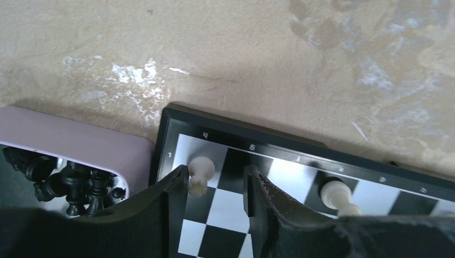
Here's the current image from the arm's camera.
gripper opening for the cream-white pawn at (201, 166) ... 14 mm
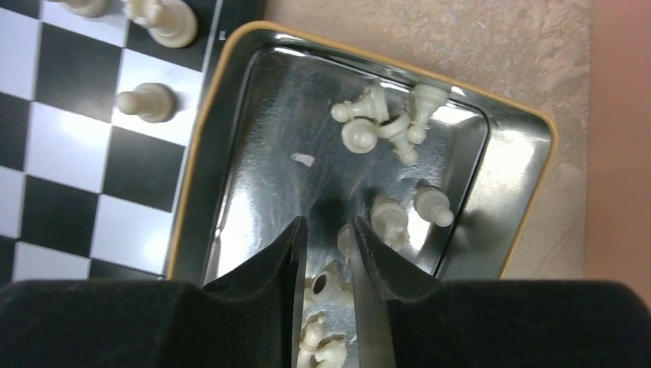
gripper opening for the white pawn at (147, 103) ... 15 mm
